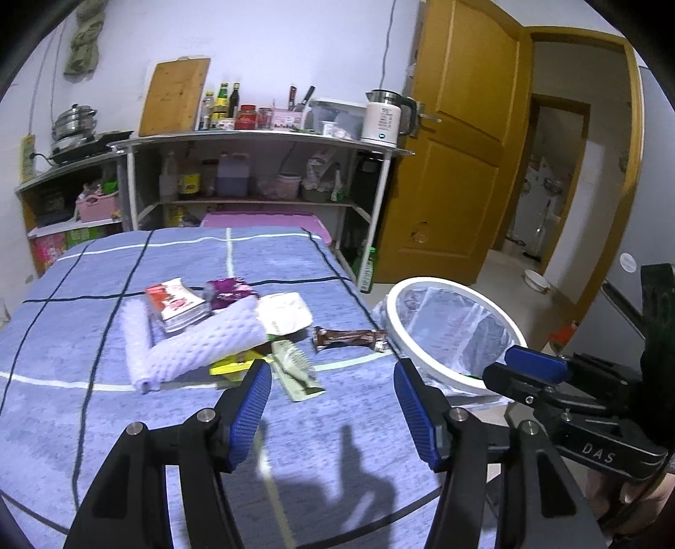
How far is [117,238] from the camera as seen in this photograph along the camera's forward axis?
39.3 centimetres

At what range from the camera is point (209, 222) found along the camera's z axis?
997 millimetres

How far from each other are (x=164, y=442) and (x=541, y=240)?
161.29 inches

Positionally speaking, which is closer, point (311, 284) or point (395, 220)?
point (311, 284)

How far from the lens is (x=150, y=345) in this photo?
0.648ft

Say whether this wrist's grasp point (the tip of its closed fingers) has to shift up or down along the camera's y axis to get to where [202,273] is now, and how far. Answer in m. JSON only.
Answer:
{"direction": "up", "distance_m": 0.066}

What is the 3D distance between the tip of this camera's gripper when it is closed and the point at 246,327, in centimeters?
8.5

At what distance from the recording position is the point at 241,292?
0.25 meters

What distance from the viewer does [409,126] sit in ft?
2.83

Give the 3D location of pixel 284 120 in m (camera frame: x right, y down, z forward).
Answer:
(-0.239, -0.828, 1.014)

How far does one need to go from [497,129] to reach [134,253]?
1.64m

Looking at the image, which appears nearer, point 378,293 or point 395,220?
point 395,220

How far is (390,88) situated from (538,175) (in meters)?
2.53

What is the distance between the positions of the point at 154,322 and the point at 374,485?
11.10 inches

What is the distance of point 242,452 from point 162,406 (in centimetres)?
16.5

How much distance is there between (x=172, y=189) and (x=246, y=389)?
1.27 meters

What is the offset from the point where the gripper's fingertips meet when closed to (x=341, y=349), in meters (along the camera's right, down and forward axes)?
(0.008, 0.023, 0.142)

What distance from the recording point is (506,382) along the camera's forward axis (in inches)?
5.06

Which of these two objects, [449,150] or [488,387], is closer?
[488,387]

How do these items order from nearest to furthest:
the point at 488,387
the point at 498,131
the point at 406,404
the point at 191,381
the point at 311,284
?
1. the point at 406,404
2. the point at 488,387
3. the point at 191,381
4. the point at 311,284
5. the point at 498,131

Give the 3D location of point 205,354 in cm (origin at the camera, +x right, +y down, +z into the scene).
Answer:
(-9.8, 4.5, 17.6)

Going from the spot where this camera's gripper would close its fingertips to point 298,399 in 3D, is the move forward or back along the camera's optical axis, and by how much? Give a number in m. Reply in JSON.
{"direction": "forward", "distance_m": 0.082}

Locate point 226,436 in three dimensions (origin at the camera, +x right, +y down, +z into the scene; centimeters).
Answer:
(-3.3, 4.3, 6.6)

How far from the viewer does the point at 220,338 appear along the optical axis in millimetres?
176

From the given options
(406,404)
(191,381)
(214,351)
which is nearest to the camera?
(406,404)

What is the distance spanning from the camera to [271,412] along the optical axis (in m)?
0.20

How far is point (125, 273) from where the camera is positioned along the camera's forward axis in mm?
311
